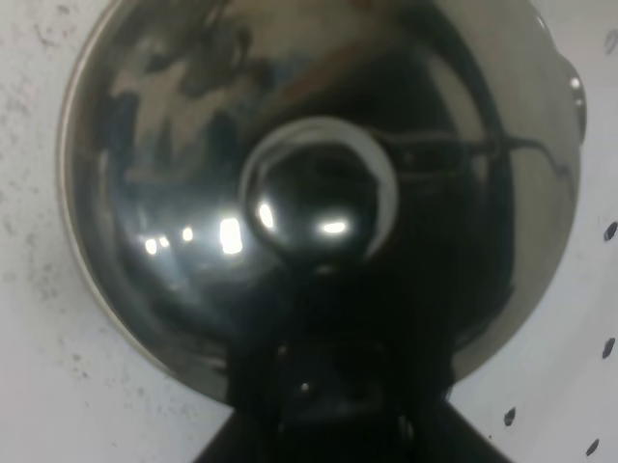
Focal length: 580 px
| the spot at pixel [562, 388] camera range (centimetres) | 31.7 |
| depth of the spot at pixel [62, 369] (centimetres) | 18.2 |
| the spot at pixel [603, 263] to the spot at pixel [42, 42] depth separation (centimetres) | 14.6 |
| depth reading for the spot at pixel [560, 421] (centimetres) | 32.8 |
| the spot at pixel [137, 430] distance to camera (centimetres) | 20.2 |
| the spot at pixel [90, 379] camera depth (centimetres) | 18.8 |
